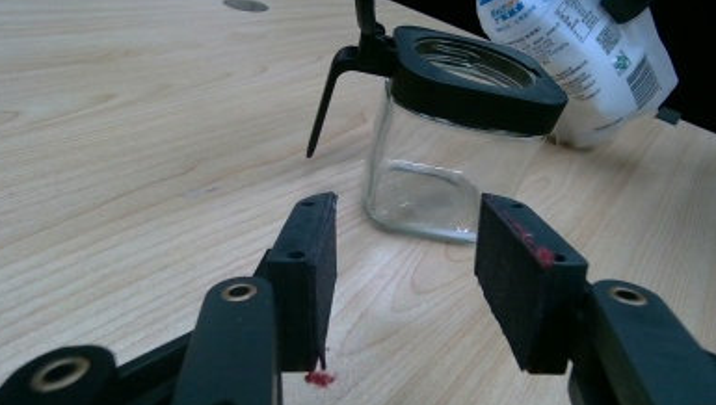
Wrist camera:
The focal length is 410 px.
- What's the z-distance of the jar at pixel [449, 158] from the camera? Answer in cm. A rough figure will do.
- 17 centimeters
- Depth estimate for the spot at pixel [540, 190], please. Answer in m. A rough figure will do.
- 0.26 meters
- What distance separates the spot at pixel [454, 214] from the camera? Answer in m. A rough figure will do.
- 0.19 meters
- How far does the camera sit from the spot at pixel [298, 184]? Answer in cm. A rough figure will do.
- 22 centimeters
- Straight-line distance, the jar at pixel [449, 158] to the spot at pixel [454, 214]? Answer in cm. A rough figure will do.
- 3 centimeters
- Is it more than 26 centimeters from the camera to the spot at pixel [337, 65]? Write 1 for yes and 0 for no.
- 0
